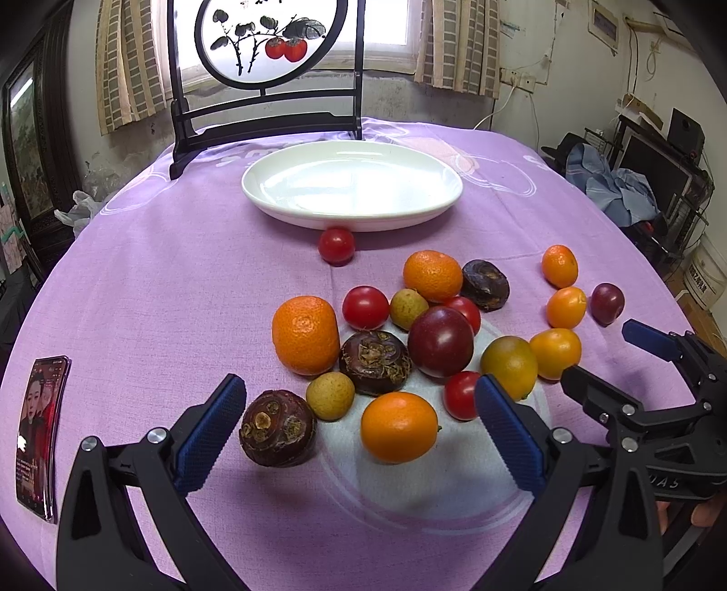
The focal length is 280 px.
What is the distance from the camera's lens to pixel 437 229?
28.0 centimetres

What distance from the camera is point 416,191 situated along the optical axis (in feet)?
1.068

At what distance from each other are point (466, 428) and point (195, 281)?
0.238 m

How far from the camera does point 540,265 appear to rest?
25.1cm

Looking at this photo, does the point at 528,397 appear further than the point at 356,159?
No

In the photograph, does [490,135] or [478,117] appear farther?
[478,117]

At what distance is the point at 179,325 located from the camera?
184mm

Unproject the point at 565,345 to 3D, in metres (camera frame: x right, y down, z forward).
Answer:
(0.136, 0.031, 0.147)

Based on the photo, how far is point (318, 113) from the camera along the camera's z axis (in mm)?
428

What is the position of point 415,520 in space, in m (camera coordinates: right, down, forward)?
(0.029, 0.113, 0.108)

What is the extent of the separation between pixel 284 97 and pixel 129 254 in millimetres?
368

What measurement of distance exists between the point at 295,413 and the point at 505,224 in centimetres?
30.9

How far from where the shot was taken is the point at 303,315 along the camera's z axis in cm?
14.9

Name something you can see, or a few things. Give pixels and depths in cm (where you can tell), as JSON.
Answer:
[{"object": "empty white oval plate", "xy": [352, 184], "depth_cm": 33.1}, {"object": "phone", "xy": [41, 432]}, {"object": "black-framed painted screen", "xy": [268, 68], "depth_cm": 34.2}, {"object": "water chestnut", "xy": [278, 428]}, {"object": "orange", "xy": [399, 428], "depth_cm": 11.6}]

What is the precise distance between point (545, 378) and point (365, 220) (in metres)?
0.185

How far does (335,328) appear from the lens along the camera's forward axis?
15.5cm

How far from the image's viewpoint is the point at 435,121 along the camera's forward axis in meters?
0.980

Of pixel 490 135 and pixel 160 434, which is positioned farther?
pixel 490 135
